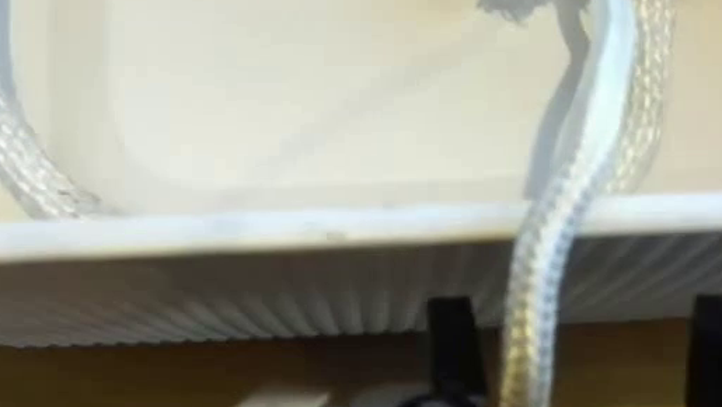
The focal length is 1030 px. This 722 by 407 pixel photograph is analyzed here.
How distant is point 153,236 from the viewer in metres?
0.14

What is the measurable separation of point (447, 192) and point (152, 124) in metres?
0.09

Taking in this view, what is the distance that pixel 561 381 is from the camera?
0.28m

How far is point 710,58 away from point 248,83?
0.14 m

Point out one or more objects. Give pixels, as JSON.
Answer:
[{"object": "white cord", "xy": [530, 315]}]

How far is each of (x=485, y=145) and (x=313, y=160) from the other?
52mm

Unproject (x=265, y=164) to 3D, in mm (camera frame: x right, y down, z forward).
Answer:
(-28, -11, 310)

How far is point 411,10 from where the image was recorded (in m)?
0.32

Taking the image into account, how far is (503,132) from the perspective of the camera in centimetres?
31.2

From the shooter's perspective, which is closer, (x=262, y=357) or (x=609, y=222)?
(x=609, y=222)

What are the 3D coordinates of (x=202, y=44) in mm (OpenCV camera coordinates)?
(-48, -48, 319)

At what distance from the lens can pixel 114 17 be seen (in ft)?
1.05

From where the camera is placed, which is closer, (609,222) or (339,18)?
(609,222)

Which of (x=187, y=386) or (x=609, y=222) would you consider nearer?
(x=609, y=222)

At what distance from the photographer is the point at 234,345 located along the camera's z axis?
28.4cm

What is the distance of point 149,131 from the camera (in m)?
0.31

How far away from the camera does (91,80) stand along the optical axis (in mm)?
317

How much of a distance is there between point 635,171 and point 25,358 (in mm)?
180
